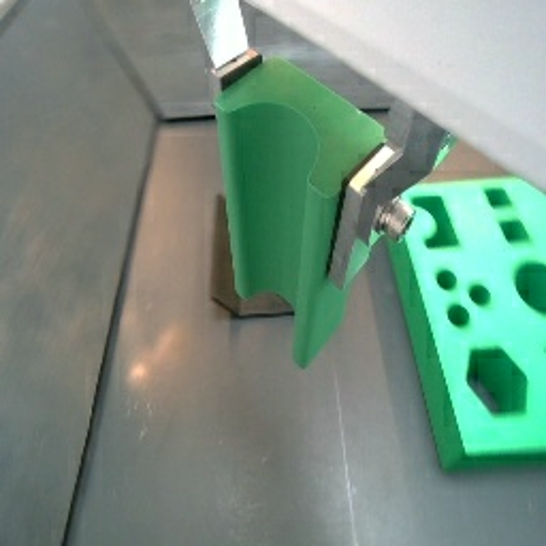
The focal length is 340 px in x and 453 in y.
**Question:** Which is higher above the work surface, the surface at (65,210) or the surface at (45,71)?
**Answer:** the surface at (45,71)

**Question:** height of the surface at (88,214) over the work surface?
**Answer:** about 4.6 cm

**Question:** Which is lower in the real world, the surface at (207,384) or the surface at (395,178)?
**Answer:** the surface at (207,384)

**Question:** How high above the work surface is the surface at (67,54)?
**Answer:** about 10.2 cm

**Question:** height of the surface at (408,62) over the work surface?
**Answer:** about 29.1 cm

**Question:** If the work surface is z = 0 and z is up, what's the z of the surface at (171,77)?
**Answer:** about 4.0 cm

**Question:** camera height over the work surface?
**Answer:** about 33.0 cm

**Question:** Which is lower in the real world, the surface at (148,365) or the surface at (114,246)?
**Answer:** the surface at (148,365)

